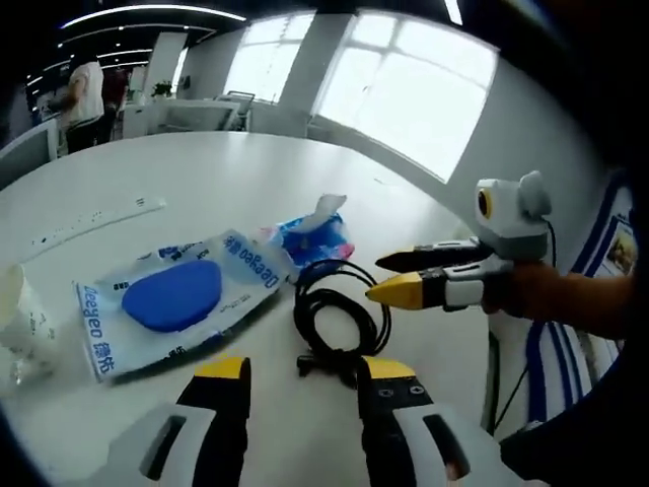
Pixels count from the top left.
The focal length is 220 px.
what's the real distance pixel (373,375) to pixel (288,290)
17.2 centimeters

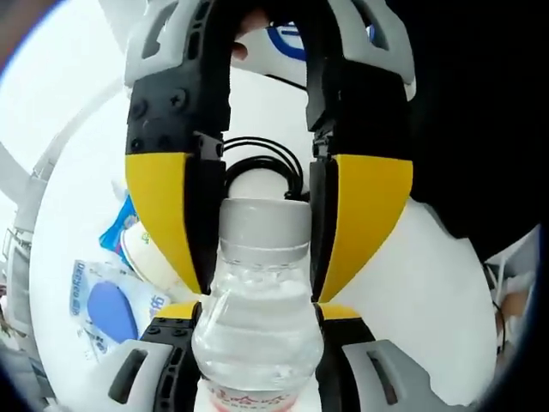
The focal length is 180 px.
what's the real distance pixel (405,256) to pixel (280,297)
17.2 centimeters

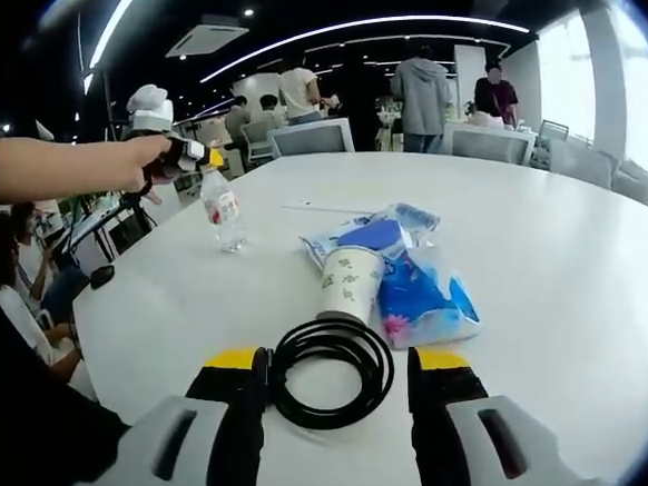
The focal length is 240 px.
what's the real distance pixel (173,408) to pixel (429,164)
88.4 centimeters

